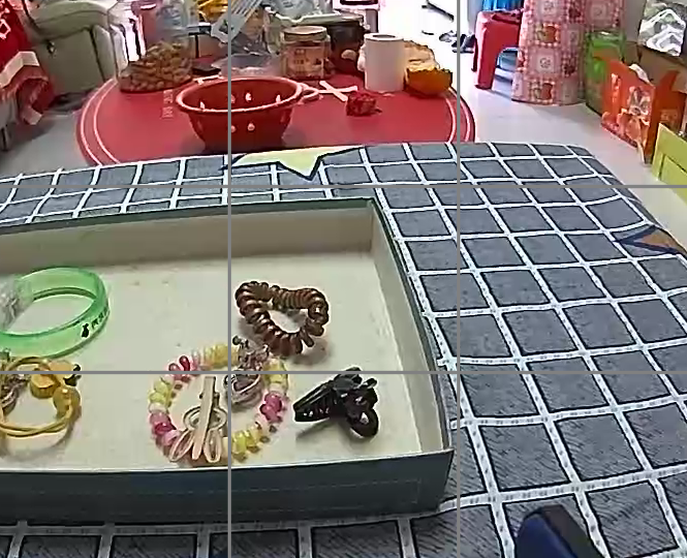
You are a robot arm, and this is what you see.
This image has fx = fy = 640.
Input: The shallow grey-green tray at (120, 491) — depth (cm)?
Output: 21.4
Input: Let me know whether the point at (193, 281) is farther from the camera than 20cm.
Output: Yes.
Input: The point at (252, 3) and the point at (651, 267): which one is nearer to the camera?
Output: point at (651, 267)
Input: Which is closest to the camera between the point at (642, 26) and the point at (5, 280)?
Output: point at (5, 280)
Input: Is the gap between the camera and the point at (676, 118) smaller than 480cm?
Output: Yes.
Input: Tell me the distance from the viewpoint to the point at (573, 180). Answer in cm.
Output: 50.5
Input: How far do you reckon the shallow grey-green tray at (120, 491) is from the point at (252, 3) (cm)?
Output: 123.2
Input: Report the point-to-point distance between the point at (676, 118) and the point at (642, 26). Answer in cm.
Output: 58.2
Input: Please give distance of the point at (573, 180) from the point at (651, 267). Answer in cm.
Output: 13.4
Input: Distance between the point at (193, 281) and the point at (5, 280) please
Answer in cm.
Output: 13.2
